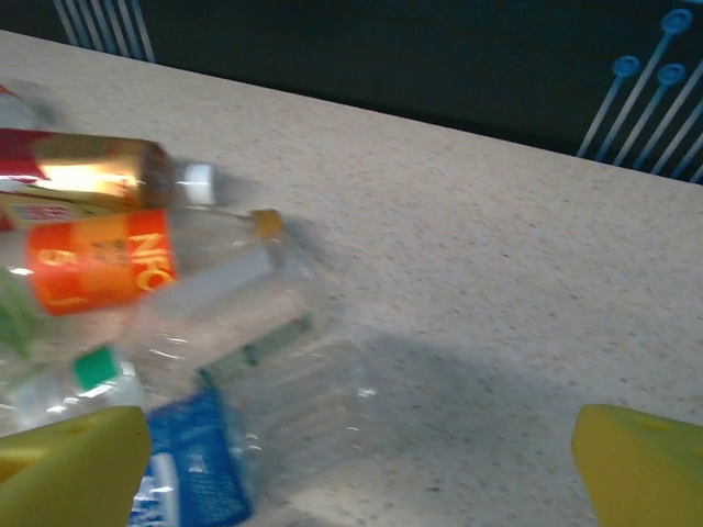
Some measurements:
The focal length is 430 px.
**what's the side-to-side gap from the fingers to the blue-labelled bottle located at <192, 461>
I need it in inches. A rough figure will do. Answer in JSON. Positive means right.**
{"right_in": -3}

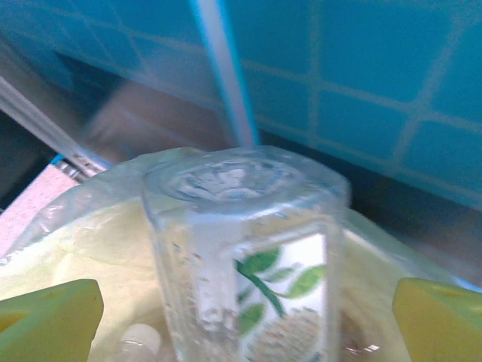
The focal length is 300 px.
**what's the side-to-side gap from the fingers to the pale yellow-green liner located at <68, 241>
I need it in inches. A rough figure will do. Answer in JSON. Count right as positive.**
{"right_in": -3}

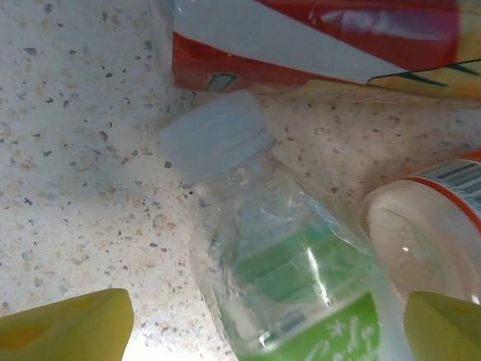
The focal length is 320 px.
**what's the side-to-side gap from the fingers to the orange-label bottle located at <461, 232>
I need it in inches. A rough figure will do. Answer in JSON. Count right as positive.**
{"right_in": 2}

